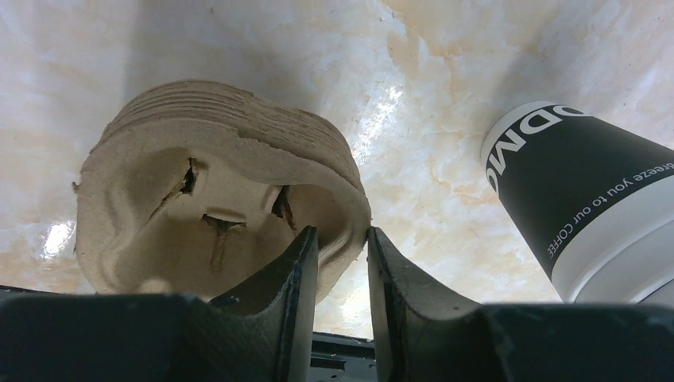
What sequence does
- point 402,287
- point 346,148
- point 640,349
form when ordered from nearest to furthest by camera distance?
point 640,349 → point 402,287 → point 346,148

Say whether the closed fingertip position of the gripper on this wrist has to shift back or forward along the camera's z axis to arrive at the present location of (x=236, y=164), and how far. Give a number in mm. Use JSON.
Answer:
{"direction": "back", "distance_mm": 37}

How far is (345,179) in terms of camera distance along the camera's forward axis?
0.415 ft

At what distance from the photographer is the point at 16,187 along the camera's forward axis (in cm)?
18.6

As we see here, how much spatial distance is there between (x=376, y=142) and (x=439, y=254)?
12.9cm

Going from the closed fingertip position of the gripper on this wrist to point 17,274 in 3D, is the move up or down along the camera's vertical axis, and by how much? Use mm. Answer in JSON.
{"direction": "down", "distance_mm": 35}

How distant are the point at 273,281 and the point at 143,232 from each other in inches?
3.22

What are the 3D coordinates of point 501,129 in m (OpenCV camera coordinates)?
(0.097, -0.038, 0.209)

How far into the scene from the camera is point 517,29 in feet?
0.595

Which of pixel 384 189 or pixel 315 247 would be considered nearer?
pixel 315 247

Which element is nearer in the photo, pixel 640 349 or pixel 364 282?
pixel 640 349

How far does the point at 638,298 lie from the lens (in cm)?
11.9

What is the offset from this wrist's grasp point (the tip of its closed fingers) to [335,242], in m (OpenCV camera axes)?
(-0.003, 0.002, -0.003)

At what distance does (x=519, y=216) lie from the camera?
7.40 inches

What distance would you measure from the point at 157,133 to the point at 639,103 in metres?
0.284

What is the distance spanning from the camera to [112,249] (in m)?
0.126

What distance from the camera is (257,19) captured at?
0.157 metres

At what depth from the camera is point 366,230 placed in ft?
0.469

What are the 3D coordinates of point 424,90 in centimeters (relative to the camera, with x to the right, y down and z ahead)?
(4.6, -5.7, 19.4)

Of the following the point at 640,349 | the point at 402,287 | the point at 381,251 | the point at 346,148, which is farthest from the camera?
the point at 346,148

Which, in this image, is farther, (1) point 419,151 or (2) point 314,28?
(1) point 419,151

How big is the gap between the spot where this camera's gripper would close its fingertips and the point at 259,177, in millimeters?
49

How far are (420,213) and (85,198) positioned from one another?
7.98 inches

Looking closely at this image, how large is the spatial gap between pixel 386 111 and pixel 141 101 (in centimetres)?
12.6

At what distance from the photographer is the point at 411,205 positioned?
247 millimetres

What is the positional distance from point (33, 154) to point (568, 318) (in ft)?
0.772

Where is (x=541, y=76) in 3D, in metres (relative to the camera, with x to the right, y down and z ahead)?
(0.117, -0.068, 0.201)
